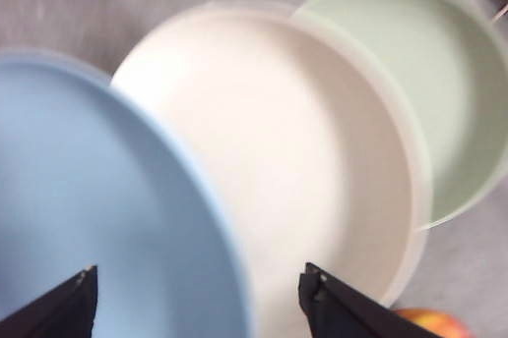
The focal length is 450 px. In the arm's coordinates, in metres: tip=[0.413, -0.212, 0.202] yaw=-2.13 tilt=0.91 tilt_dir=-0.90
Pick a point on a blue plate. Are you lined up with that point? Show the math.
Blue plate: at (33, 176)
Going straight down, the gripper lands at: (124, 330)
Gap right in the picture ≈ -0.050 m
Gap up in the picture ≈ 0.067 m
Picture right, in the arm's axes = (cos(yaw), sin(yaw)) = (cos(-2.13), sin(-2.13)) = (-0.531, -0.848)
Picture up, in the arm's axes = (-sin(yaw), cos(yaw)) = (0.848, -0.531)
Move = gap right · picture right + gap up · picture up = -0.050 · (-0.531, -0.848) + 0.067 · (0.848, -0.531) = (0.083, 0.007) m
New position = tip + move = (0.413, -0.212) + (0.083, 0.007) = (0.496, -0.205) m
Distance to move = √(0.083² + 0.007²) = 0.083 m
Lined up (within 0.02 m)? 0.083 ≥ 0.02, so no
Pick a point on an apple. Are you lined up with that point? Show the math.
Apple: at (436, 321)
Going straight down, the gripper lands at: (124, 330)
Gap right in the picture ≈ 0.250 m
Gap up in the picture ≈ 0.030 m
Picture right, in the arm's axes = (cos(yaw), sin(yaw)) = (cos(-2.13), sin(-2.13)) = (-0.531, -0.848)
Picture up, in the arm's axes = (-sin(yaw), cos(yaw)) = (0.848, -0.531)
Move = gap right · picture right + gap up · picture up = 0.250 · (-0.531, -0.848) + 0.030 · (0.848, -0.531) = (-0.107, -0.228) m
New position = tip + move = (0.413, -0.212) + (-0.107, -0.228) = (0.306, -0.440) m
Distance to move = √((-0.107)² + (-0.228)²) = 0.252 m
Lined up (within 0.02 m)? 0.252 ≥ 0.02, so no
